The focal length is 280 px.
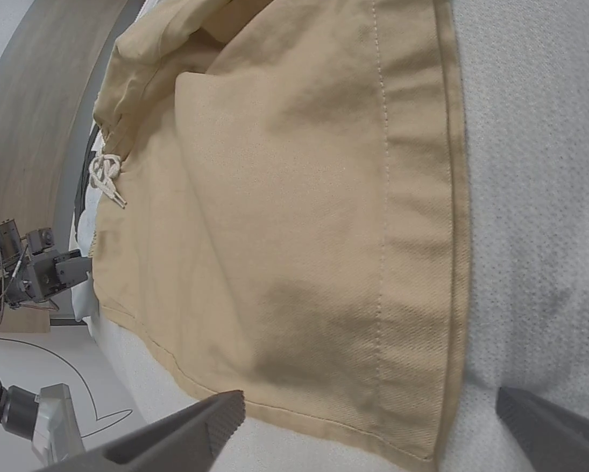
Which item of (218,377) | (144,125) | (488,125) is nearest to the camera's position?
(488,125)

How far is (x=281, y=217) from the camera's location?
0.294ft

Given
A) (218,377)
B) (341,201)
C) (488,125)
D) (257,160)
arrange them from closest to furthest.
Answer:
(488,125) → (341,201) → (257,160) → (218,377)

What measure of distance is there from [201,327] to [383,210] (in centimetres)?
11.0

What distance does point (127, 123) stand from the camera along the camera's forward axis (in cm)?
30.2

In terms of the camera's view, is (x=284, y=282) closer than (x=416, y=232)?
No

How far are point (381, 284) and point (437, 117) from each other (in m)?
0.04

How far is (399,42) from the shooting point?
67 millimetres

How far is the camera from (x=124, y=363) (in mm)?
292

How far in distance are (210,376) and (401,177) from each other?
127 mm

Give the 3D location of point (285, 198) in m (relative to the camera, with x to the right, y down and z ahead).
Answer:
(-0.003, -0.012, 0.091)

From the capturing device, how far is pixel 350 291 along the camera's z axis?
2.75 inches

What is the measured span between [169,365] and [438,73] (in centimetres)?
21.1

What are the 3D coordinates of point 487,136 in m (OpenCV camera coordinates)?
(0.044, -0.025, 0.054)

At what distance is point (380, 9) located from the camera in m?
0.07

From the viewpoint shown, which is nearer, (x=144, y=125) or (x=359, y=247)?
(x=359, y=247)

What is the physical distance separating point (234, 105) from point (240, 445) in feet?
0.52

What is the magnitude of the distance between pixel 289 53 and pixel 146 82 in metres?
0.18

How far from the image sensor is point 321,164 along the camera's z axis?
87 mm

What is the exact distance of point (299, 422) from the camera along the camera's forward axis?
9.1cm

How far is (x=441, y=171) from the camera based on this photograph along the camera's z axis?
6.0 centimetres

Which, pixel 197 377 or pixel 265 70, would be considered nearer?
pixel 265 70

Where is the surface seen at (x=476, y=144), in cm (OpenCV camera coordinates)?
(4.2, -2.3, 5.6)
